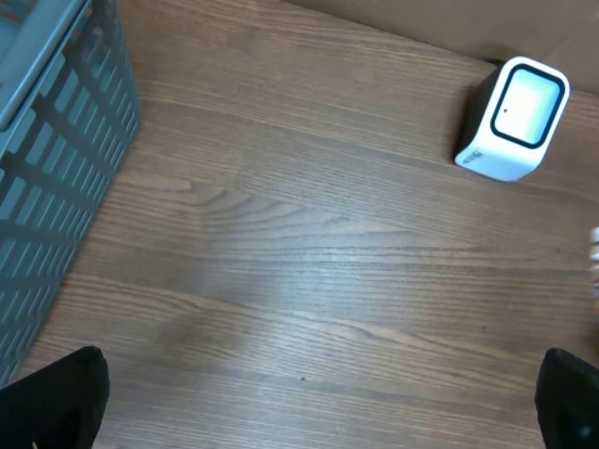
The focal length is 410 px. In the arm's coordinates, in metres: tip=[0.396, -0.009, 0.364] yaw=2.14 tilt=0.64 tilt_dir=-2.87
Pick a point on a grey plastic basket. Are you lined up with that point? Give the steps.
Grey plastic basket: at (26, 102)
Going straight down, the gripper lands at: (244, 306)
Error right in the picture ≈ -0.117 m
Error up in the picture ≈ 0.106 m
Picture right, in the arm's axes = (cos(yaw), sin(yaw)) = (cos(2.14), sin(2.14)) = (-0.539, 0.842)
Picture up, in the arm's axes = (-sin(yaw), cos(yaw)) = (-0.842, -0.539)
Move = error right × picture right + error up × picture up = -0.117 × (-0.539, 0.842) + 0.106 × (-0.842, -0.539) = (-0.026, -0.156) m
New position = tip + move = (0.396, -0.009) + (-0.026, -0.156) = (0.370, -0.165) m
Length of the move = √((-0.026)² + (-0.156)²) = 0.158 m
Lined up (within 0.02 m)? 0.158 ≥ 0.02, so no
